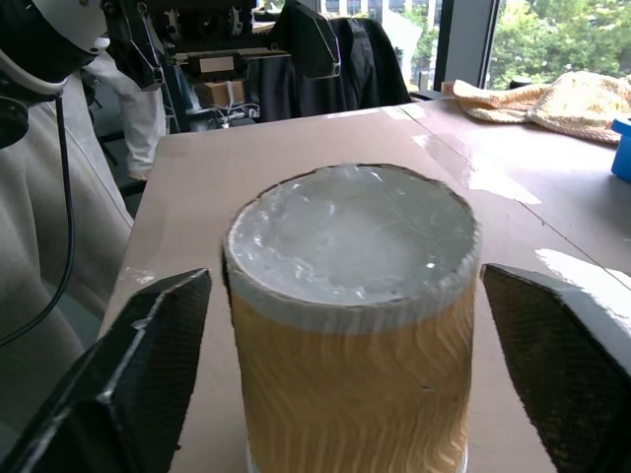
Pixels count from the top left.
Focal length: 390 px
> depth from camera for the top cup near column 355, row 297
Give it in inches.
2.8 inches
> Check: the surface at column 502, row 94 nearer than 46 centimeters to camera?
no
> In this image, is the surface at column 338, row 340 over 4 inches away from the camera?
no
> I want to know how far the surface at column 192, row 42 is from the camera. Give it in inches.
8.4 inches
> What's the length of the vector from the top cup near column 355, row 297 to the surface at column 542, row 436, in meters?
0.046 meters
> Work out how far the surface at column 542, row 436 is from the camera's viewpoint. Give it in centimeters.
7.4 centimeters
